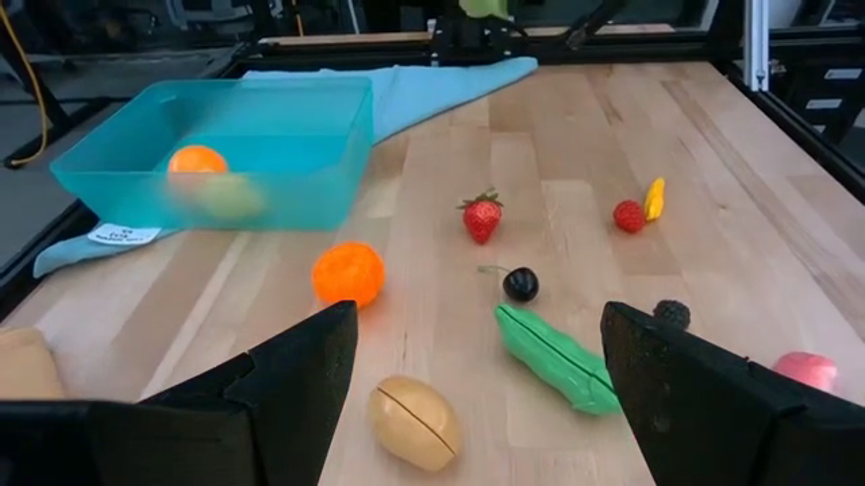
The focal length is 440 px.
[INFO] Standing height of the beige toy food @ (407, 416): 38mm.
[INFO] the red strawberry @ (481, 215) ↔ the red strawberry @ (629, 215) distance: 122mm.
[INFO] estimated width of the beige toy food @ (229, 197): 54mm.
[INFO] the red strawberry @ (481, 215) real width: 31mm.
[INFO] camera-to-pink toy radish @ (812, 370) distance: 243mm.
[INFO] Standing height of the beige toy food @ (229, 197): 57mm.
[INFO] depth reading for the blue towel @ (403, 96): 576mm.
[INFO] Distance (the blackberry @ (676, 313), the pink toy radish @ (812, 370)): 73mm.
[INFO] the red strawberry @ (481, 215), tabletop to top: 33mm.
